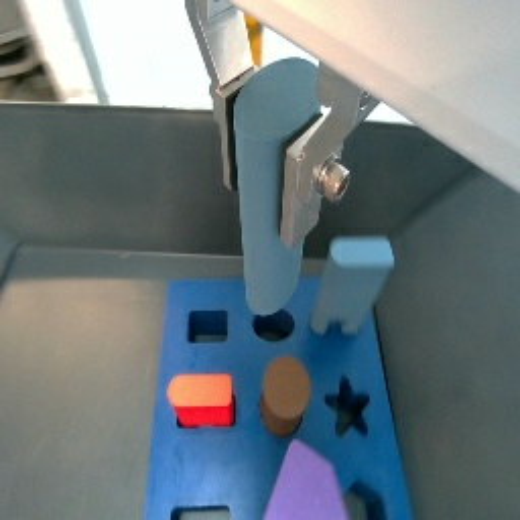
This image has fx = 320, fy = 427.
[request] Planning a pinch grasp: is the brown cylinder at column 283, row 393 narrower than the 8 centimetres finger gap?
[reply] yep
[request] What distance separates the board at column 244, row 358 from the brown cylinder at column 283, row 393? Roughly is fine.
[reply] 7 centimetres
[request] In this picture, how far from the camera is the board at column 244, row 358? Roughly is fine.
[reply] 33 centimetres
